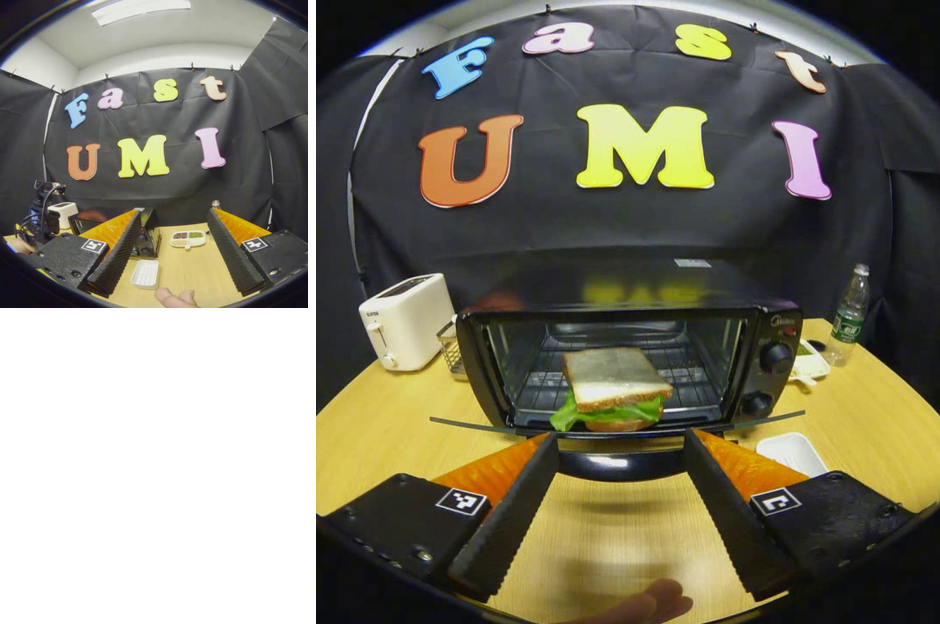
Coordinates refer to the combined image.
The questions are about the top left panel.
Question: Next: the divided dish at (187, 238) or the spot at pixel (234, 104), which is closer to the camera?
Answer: The divided dish at (187, 238) and the spot at pixel (234, 104) differ in depth, and the closer of them is the divided dish at (187, 238).

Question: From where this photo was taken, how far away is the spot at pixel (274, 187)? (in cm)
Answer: The spot at pixel (274, 187) lies at roughly 62.4 cm from the camera.

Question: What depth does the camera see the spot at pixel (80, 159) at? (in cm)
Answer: Looking through the camera, the spot at pixel (80, 159) is about 95.8 cm away.

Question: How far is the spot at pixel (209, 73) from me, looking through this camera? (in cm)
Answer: Looking through the camera, the spot at pixel (209, 73) is about 89.3 cm away.

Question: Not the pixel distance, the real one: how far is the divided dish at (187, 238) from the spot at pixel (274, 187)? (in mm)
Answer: The actual distance between the divided dish at (187, 238) and the spot at pixel (274, 187) is close to 677 mm.

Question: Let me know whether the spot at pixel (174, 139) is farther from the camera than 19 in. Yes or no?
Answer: Yes.

